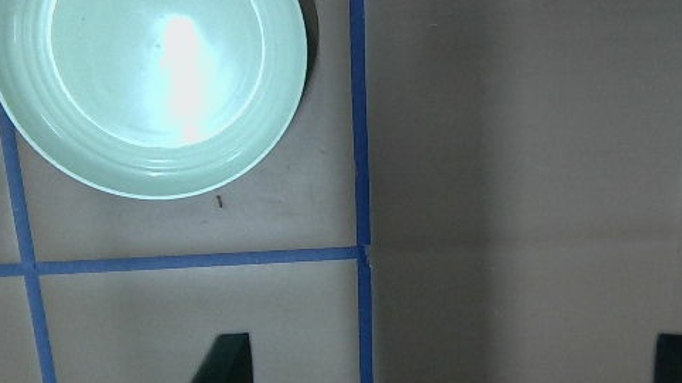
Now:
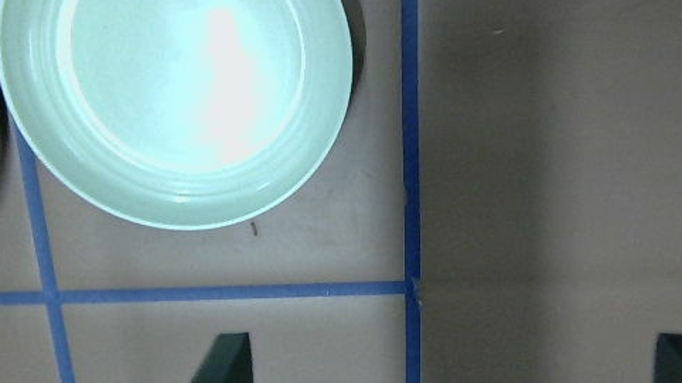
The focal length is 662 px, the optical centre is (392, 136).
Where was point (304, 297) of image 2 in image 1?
[265, 264]
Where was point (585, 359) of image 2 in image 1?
[515, 315]
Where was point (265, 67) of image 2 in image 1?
[229, 55]
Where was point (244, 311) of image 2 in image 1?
[211, 279]
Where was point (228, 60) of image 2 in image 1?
[196, 49]
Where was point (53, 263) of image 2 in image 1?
[31, 237]
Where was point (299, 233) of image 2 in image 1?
[260, 206]
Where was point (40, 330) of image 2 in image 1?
[18, 300]
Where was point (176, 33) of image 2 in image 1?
[148, 25]
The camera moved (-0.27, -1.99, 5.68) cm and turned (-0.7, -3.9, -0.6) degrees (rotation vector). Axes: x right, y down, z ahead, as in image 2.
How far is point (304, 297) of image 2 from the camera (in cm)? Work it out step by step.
In image 1: (265, 264)
Lens distortion: small
With the camera's turn undone = (265, 264) rotated by (0.7, 3.9, 0.6) degrees = (310, 253)
Parallax in y = 253 - 297 = -44 px
Pixels from centre = 253 - 136 = 117 px
Depth = (focal length * move down - pixels from centre * move ahead) / parallax = (662 * (-1.99) - 117 * 5.68) / (-44) = (-1317.38 - 664.56) / (-44) = -1981.94 / (-44) = 45.0 cm
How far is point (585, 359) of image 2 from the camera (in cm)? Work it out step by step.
In image 1: (515, 315)
Lens distortion: small
With the camera's turn undone = (515, 315) rotated by (0.7, 3.9, 0.6) degrees = (560, 310)
Parallax in y = 310 - 359 = -49 px
Pixels from centre = 310 - 136 = 174 px
Depth = (focal length * move down - pixels from centre * move ahead) / parallax = (662 * (-1.99) - 174 * 5.68) / (-49) = (-1317.38 - 988.32) / (-49) = -2305.7 / (-49) = 47.1 cm
